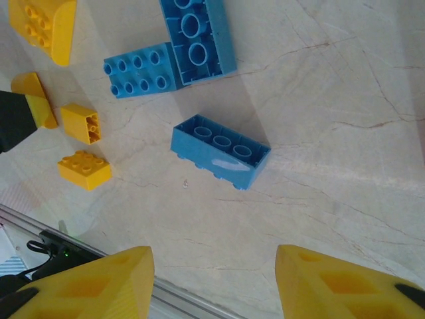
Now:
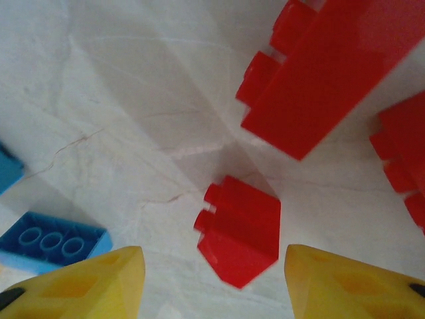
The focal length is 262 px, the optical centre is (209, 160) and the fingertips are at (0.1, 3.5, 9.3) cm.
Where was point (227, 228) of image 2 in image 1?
out of view
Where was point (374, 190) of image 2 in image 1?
out of view
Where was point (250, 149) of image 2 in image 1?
out of view
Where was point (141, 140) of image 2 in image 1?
[390, 55]
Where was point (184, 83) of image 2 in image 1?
out of view
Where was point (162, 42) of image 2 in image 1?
out of view
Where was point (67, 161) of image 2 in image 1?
[285, 66]
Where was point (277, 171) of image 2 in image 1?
out of view
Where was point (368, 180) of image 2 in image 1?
out of view
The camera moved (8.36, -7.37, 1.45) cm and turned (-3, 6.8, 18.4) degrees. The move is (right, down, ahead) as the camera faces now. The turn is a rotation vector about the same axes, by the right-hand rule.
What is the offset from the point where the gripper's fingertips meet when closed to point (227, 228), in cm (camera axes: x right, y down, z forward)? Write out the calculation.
In image 1: out of view, so can't triangulate
Estimated depth ~ 9.9 cm
Right of the camera = (x - centre x) * depth / focal length = (227 - 209) * 9.9 / 262 = 0.7 cm
Down from the camera = (y - centre y) * depth / focal length = (228 - 160) * 9.9 / 262 = 2.6 cm
Offset = (right, down, depth) - fingertips = (0.7, 2.6, 9.9) - (0.1, 3.5, 9.3) = (0.6, -0.9, 0.6) cm
Between the fingers? maybe
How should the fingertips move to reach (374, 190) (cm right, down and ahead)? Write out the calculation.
In image 1: out of view, so can't triangulate
Estimated depth ~ 10.6 cm
Right of the camera = (x - centre x) * depth / focal length = (374 - 209) * 10.6 / 262 = 6.7 cm
Down from the camera = (y - centre y) * depth / focal length = (190 - 160) * 10.6 / 262 = 1.2 cm
Offset = (right, down, depth) - fingertips = (6.7, 1.2, 10.6) - (0.1, 3.5, 9.3) = (6.6, -2.3, 1.3) cm
Between the fingers? no
